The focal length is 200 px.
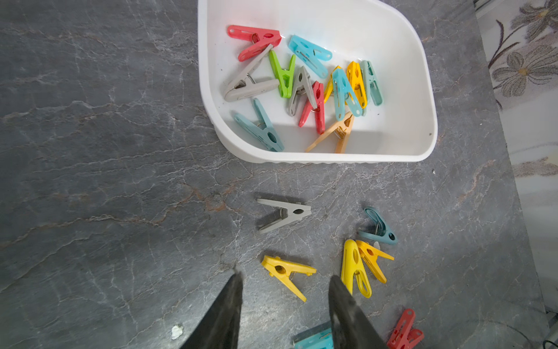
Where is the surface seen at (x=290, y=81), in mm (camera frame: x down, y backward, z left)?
(-92, -210, -8)

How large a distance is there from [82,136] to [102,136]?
0.011 metres

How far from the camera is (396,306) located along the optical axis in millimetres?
240

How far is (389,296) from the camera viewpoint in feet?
0.777

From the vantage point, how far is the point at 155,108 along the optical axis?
0.166m

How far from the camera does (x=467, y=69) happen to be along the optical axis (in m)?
0.406

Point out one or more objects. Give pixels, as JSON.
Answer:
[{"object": "white storage box", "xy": [332, 158]}]

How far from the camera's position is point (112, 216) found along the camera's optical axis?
14.4cm

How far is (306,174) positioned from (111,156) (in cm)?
17.1

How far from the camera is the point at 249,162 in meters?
0.191

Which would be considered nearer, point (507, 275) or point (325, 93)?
point (325, 93)

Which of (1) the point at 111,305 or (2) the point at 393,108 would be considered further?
(2) the point at 393,108

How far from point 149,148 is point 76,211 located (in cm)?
6.1

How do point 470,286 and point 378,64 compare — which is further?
point 470,286

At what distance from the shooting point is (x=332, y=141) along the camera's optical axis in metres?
0.229

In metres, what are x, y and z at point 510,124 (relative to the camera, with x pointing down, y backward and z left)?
(-0.113, -0.484, -0.566)

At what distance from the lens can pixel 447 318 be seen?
27.3cm

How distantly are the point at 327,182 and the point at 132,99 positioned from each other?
0.199m
